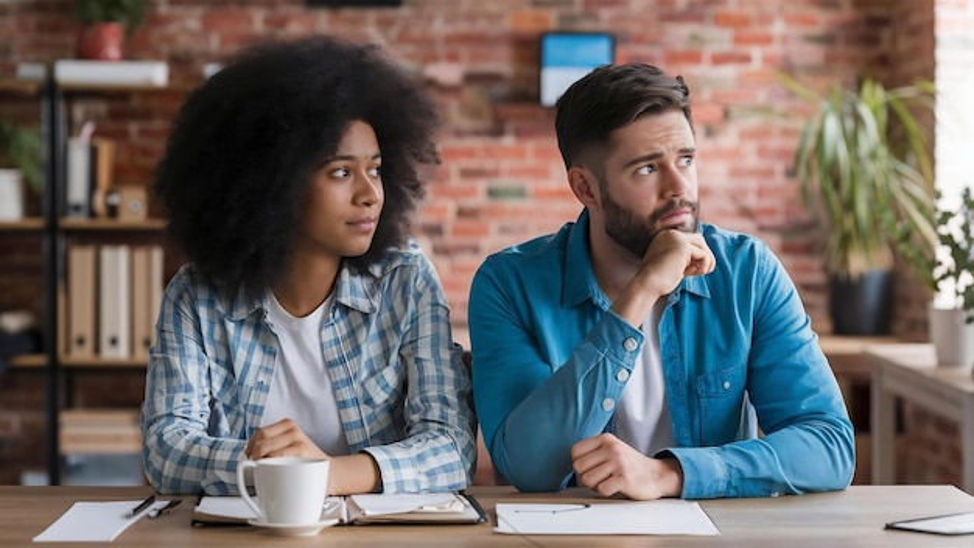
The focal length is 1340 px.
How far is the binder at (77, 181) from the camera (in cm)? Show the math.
Edges: (79, 137), (78, 216)
Physical size ≈ 27.3 cm
Apparent size = sqrt((79 - 78)^2 + (216 - 137)^2) = 79 px
Distance from the camera = focal length * physical size / apparent size = 1340 * 27.3 / 79 = 463.1 cm
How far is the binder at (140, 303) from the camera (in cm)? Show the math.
Edges: (140, 245), (140, 360)
Physical size ≈ 38.8 cm
Apparent size = 360 - 245 = 115 px
Distance from the camera = focal length * physical size / apparent size = 1340 * 38.8 / 115 = 452.1 cm
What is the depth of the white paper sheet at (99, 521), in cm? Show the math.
Edges: (32, 540), (167, 501)
Physical size ≈ 16.9 cm
Apparent size = sqrt((167 - 32)^2 + (540 - 501)^2) = 141 px
Distance from the camera = focal length * physical size / apparent size = 1340 * 16.9 / 141 = 160.6 cm
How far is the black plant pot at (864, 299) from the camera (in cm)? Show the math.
Edges: (829, 303), (892, 303)
Physical size ≈ 22.1 cm
Apparent size = 892 - 829 = 63 px
Distance from the camera = focal length * physical size / apparent size = 1340 * 22.1 / 63 = 470.1 cm
